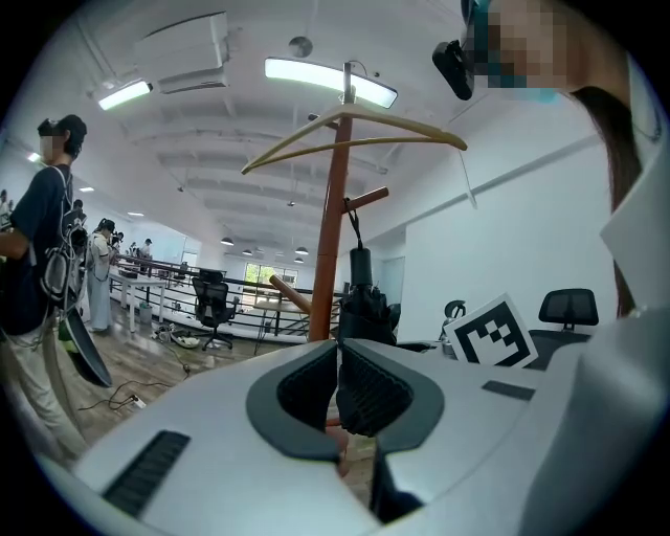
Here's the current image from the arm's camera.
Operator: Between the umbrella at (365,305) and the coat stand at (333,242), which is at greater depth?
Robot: the coat stand
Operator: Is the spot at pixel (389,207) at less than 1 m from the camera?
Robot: no
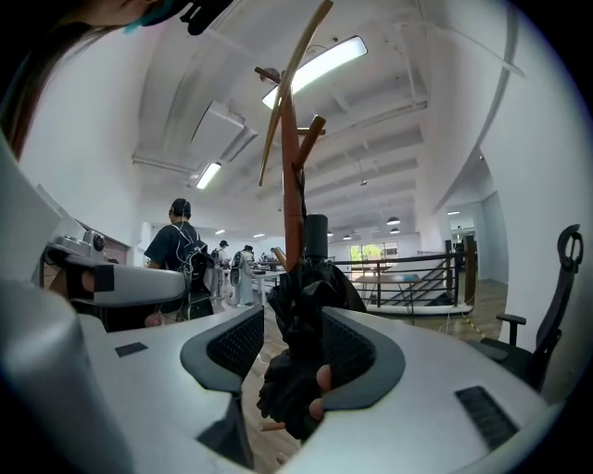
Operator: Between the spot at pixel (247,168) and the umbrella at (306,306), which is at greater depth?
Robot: the spot at pixel (247,168)
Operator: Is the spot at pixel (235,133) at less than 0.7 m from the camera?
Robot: no
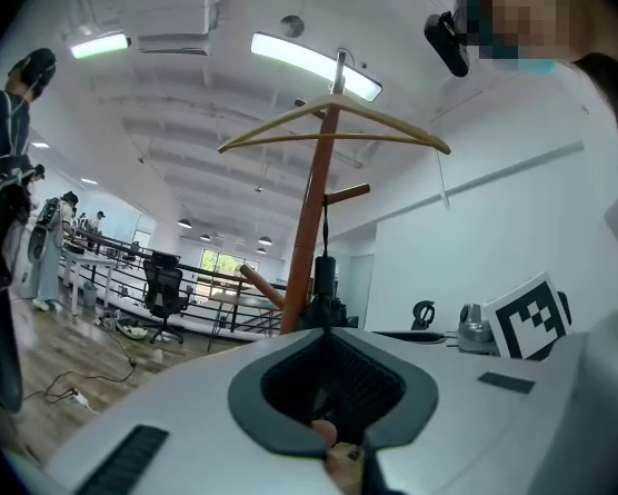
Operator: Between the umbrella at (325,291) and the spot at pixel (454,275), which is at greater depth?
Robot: the spot at pixel (454,275)
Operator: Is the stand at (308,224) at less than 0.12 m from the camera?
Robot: no
